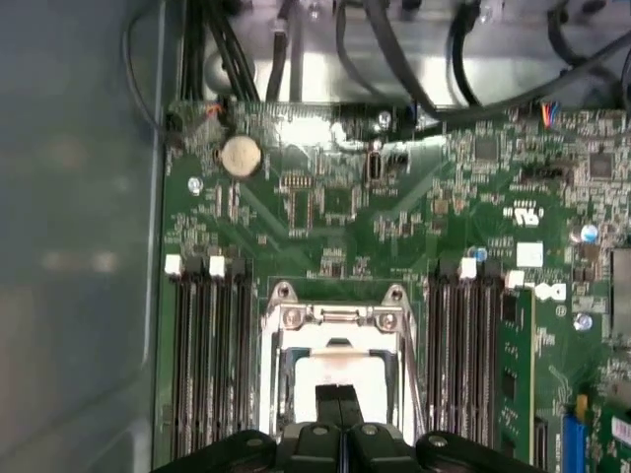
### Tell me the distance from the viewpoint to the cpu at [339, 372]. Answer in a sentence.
In camera coordinates, the cpu at [339, 372] has a depth of 179 mm.

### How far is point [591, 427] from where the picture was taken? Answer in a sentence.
The camera is separated from point [591, 427] by 176 mm.

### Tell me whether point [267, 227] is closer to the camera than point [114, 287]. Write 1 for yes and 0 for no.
0

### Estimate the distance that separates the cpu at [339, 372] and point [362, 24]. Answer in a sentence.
Taking depth into account, the cpu at [339, 372] and point [362, 24] are 184 mm apart.

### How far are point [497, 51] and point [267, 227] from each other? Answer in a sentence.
The actual distance between point [497, 51] and point [267, 227] is close to 158 mm.

